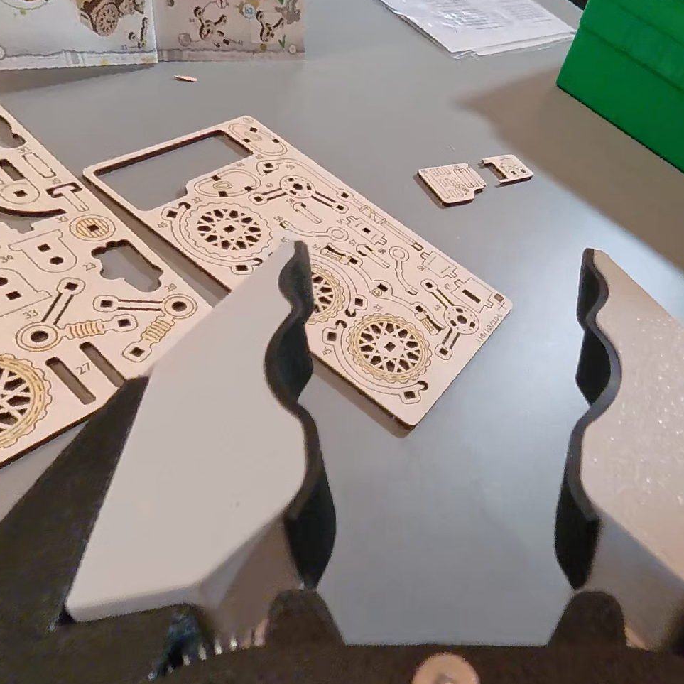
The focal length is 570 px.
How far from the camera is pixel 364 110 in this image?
334mm

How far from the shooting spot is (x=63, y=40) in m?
0.272

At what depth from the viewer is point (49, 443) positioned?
0.182 meters

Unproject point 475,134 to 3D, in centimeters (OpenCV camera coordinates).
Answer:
(8.8, -13.5, 35.2)

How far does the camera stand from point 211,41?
1.052 feet

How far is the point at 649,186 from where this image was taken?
371mm

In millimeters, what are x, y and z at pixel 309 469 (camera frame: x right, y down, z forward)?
(-3, 16, 79)

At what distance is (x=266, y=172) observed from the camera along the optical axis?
27.5 cm

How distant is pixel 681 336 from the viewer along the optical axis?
0.296ft

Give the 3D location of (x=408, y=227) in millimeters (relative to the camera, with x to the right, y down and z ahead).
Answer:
(35, -57, 277)

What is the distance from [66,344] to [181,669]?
0.155 meters

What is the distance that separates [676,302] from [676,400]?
0.841 feet

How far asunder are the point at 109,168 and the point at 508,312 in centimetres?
17.8

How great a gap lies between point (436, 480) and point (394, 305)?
0.253ft

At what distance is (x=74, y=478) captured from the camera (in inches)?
3.30

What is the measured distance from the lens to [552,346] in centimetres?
24.9
